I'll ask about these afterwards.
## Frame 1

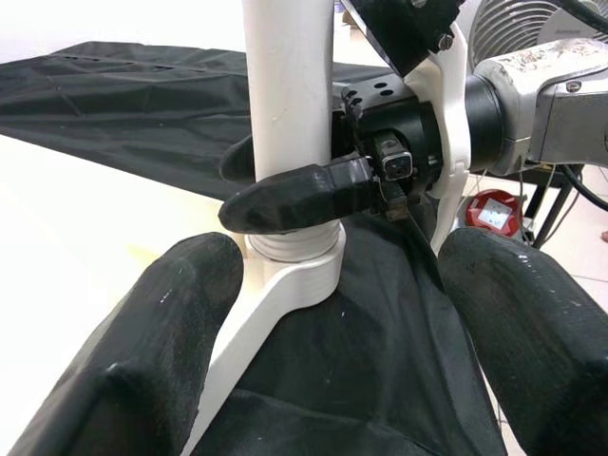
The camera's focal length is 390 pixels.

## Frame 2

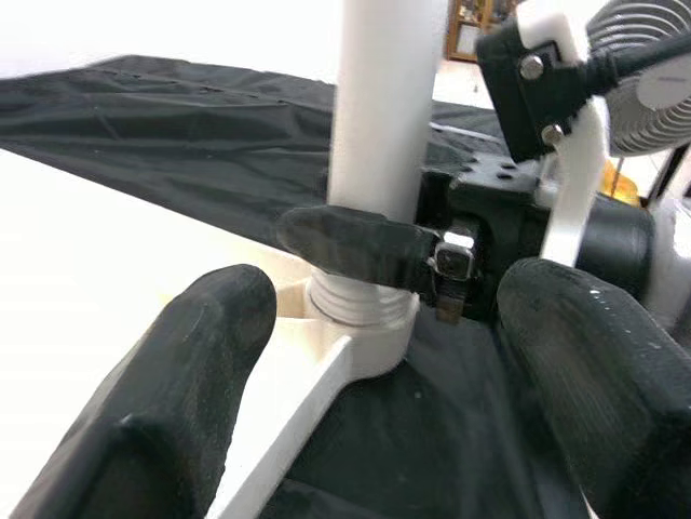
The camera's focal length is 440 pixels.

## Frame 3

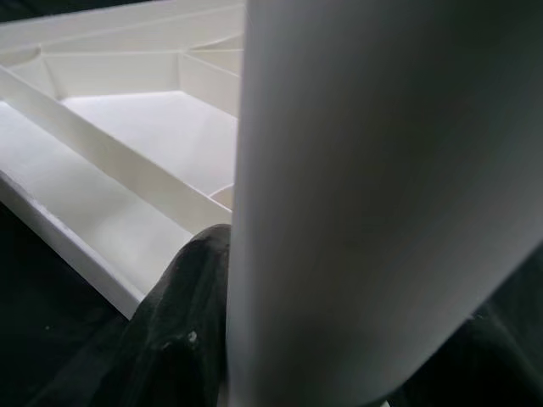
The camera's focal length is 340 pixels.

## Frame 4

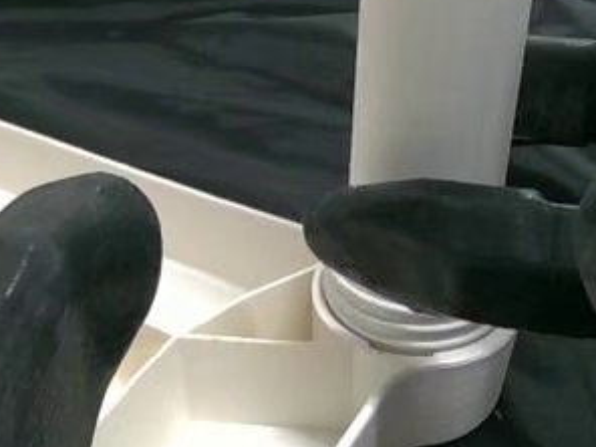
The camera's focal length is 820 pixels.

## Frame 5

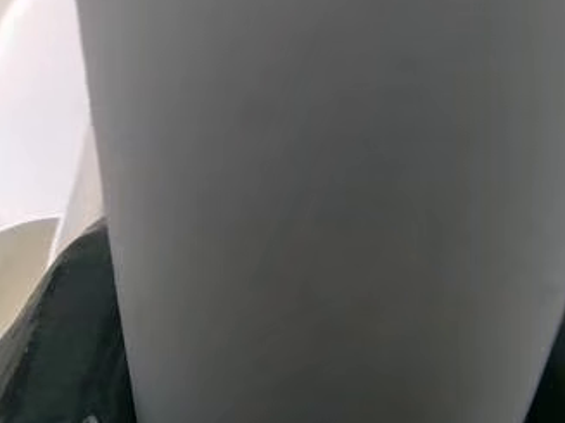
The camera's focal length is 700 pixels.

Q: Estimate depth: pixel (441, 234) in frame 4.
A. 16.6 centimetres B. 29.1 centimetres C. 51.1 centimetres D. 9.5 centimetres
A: A
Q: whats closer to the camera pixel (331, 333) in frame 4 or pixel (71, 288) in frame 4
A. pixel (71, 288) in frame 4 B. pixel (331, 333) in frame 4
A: A
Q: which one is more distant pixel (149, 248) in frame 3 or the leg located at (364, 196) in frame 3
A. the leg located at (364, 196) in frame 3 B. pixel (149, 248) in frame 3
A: B
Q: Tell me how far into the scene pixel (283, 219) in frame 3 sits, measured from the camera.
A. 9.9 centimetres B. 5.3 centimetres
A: B
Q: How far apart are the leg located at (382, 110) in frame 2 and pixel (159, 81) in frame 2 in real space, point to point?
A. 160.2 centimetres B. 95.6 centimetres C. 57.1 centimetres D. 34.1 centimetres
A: C
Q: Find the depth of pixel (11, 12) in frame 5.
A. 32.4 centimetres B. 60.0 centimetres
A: A
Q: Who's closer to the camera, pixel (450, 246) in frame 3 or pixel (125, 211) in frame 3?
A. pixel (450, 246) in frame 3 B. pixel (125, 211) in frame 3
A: A
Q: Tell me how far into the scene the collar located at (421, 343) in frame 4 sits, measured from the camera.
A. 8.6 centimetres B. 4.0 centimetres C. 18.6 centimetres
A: C
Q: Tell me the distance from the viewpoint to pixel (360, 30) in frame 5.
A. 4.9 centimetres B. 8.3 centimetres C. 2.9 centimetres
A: A
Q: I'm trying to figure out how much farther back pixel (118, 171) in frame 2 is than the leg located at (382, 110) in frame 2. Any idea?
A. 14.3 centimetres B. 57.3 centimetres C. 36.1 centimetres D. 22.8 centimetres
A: D
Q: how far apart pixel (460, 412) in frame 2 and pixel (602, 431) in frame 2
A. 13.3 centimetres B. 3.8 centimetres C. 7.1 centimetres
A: A
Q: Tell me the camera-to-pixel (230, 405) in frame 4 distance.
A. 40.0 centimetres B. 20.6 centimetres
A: B
